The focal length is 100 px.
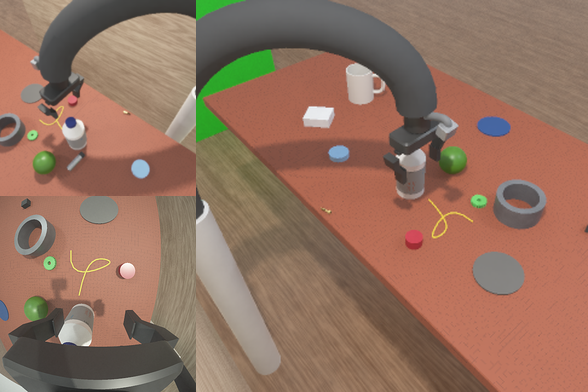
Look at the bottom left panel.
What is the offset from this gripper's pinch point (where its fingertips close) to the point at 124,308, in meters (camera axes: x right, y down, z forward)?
(0.073, 0.007, 0.125)

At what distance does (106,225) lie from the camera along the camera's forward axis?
0.204m

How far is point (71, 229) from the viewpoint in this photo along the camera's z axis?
207 millimetres

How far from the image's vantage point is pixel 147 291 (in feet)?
0.801

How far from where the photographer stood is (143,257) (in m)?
0.223

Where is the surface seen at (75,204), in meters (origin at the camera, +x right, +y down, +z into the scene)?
(-0.056, -0.234, 0.187)

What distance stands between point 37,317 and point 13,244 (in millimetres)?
245

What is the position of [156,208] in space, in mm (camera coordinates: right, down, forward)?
(173, -244, 182)

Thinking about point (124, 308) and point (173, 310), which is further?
point (173, 310)

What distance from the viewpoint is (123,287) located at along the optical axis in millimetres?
243

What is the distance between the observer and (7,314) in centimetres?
26.9

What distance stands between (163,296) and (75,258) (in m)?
0.665

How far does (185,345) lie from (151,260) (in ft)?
1.610

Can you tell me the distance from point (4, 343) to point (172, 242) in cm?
115.4

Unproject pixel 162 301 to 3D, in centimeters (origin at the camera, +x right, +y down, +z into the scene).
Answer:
(46.9, 5.1, 62.8)

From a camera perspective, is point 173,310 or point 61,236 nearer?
point 61,236

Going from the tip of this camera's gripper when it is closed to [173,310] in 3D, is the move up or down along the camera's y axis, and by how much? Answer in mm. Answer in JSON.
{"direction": "down", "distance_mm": 71}

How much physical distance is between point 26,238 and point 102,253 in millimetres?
215

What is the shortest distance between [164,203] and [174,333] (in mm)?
913

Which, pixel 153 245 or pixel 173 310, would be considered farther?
pixel 173 310

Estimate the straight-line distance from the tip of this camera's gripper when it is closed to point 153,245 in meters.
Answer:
0.230

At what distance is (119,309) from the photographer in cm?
25.8

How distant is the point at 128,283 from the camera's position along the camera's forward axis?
240 mm

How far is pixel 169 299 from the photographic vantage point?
543 millimetres

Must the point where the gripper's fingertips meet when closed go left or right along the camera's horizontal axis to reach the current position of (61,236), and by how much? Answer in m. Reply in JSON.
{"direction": "left", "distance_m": 0.083}
